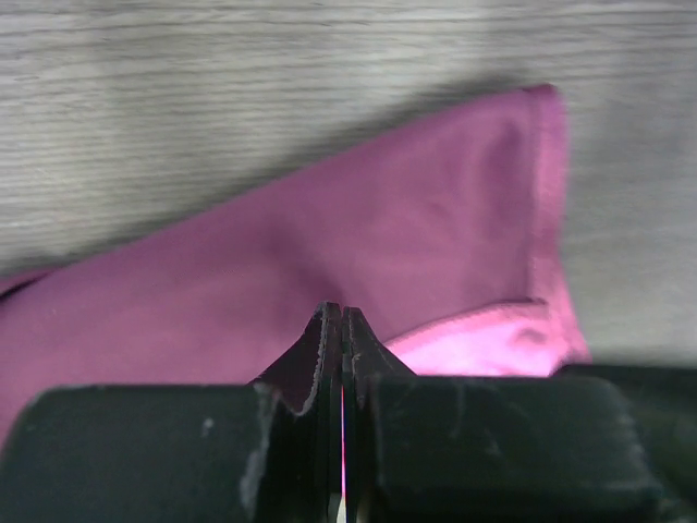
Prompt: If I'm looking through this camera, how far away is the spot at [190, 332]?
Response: 6.0 inches

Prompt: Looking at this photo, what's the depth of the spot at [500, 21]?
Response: 5.1 inches

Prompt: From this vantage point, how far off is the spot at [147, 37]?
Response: 4.3 inches

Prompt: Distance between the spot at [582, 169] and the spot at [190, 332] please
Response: 6.2 inches

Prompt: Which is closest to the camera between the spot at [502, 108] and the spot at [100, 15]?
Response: the spot at [100, 15]

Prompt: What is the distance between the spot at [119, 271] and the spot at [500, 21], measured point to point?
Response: 5.6 inches

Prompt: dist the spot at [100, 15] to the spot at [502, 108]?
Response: 4.5 inches

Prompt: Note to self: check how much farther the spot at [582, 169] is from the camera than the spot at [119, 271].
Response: 1.0 inches

